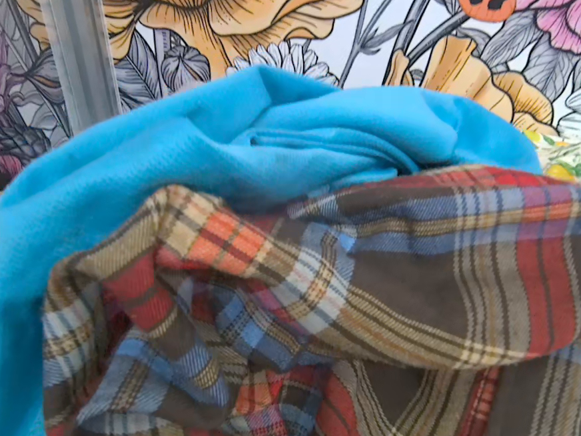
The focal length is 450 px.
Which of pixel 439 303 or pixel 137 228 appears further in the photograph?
pixel 439 303

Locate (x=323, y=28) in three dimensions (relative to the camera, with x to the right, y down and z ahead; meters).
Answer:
(0.031, -0.162, 0.434)

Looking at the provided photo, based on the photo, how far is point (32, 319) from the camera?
0.13 meters

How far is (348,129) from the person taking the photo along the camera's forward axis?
194 mm

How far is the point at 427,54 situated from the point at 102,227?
378mm

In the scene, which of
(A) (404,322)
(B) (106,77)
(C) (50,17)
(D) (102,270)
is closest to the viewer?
(D) (102,270)

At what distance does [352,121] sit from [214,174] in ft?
0.26

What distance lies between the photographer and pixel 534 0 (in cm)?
39.3

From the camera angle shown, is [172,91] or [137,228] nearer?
[137,228]

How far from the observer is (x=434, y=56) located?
428 millimetres

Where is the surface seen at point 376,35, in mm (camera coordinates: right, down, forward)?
(80, -155, 428)

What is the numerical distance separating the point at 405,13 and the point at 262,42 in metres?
0.14

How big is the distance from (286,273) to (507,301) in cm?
8.3

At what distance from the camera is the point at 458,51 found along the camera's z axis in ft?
1.39

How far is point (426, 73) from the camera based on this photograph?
17.16 inches

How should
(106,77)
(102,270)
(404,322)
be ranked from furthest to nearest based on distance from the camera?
1. (106,77)
2. (404,322)
3. (102,270)

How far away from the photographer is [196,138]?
131 millimetres

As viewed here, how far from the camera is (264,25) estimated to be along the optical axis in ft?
1.45

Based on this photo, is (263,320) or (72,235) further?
(263,320)

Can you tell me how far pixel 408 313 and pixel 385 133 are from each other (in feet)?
0.28

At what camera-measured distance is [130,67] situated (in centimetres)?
48.3

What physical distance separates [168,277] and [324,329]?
49mm

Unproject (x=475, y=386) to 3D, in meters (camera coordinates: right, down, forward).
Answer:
(0.077, 0.066, 0.179)
